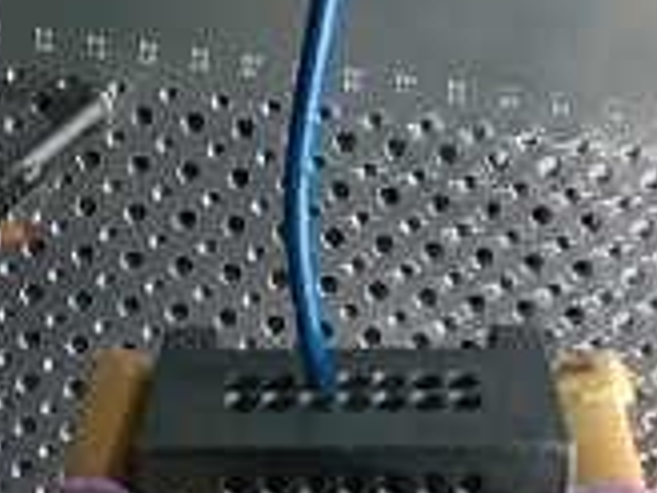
### I want to know how far the spot at column 154, row 210 is from the camera.
47.8 cm

### depth of the spot at column 250, row 214
47.7 cm

### Determine whether the spot at column 562, row 58 is located at a distance greater than 20 cm from the camera.
yes

